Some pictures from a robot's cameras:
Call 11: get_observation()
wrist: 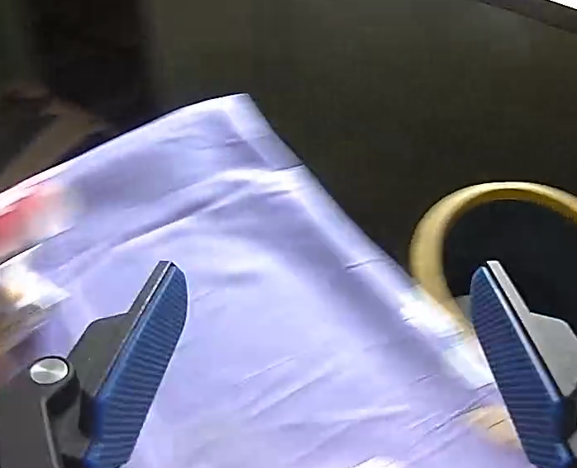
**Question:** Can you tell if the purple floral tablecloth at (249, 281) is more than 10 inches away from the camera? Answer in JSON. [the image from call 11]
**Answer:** {"value": true}

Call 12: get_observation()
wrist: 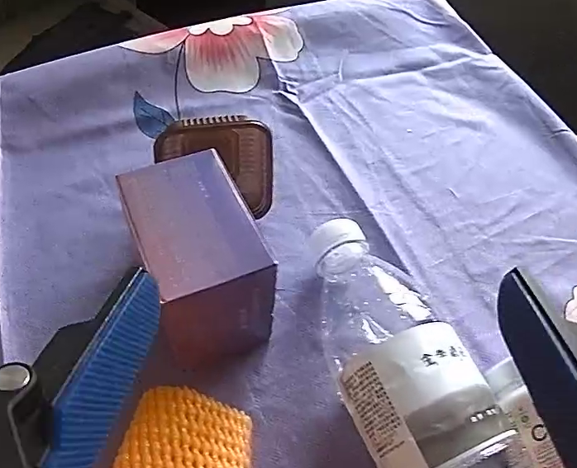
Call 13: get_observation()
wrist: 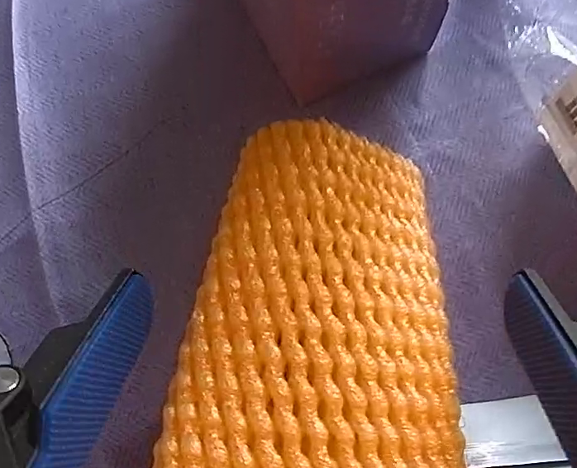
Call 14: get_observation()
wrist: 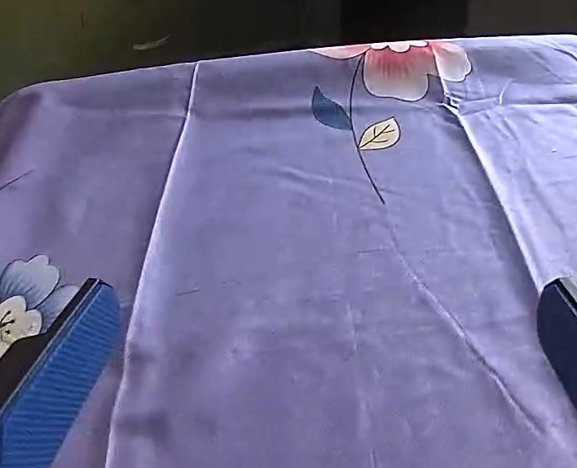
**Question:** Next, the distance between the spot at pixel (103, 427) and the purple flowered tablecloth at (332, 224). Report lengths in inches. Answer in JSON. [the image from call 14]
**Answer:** {"value_in": 7.7}

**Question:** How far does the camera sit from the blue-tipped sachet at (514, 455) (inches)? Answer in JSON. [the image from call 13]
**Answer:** {"value_in": 4.7}

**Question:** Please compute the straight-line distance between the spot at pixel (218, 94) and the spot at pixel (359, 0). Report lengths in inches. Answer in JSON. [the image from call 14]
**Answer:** {"value_in": 51.1}

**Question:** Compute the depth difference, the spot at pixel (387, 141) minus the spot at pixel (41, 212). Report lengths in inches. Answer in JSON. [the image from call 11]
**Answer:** {"value_in": 20.1}

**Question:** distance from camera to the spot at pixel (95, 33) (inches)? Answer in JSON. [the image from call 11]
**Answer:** {"value_in": 47.9}

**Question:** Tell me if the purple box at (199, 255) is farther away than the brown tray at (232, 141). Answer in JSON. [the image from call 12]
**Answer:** {"value": false}

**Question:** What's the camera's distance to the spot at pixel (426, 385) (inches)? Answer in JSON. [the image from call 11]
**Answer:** {"value_in": 13.3}

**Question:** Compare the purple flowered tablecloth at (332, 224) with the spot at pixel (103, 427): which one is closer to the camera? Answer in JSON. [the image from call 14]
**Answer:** {"value": "spot at pixel (103, 427)"}

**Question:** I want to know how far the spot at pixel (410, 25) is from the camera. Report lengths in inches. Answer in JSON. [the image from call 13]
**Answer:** {"value_in": 5.7}

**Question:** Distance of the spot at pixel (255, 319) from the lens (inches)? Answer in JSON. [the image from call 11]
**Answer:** {"value_in": 14.9}

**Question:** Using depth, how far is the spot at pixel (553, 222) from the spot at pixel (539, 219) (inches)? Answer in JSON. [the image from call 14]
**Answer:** {"value_in": 0.4}

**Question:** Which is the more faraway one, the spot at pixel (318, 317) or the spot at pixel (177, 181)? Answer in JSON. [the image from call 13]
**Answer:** {"value": "spot at pixel (177, 181)"}

